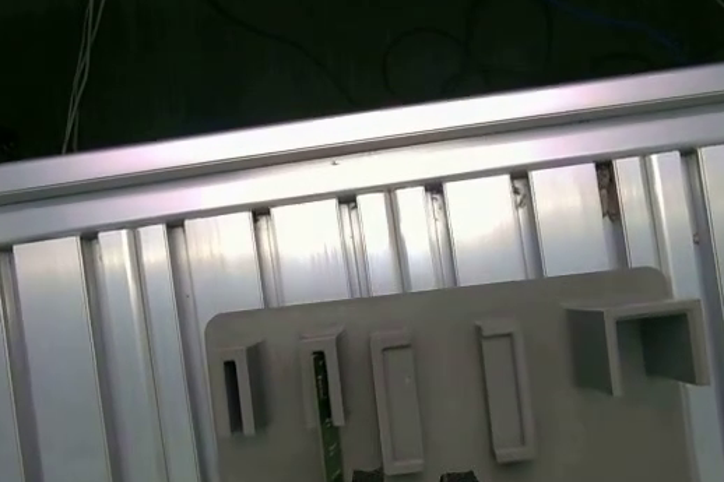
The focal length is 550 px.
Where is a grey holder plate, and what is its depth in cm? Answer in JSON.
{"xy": [561, 456], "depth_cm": 24.1}
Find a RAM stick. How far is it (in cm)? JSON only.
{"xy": [334, 444], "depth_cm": 23.0}
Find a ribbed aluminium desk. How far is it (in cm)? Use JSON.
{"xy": [71, 401], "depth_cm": 24.9}
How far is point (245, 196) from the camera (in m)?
0.252
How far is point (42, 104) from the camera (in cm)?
108.5
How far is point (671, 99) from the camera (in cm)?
25.2
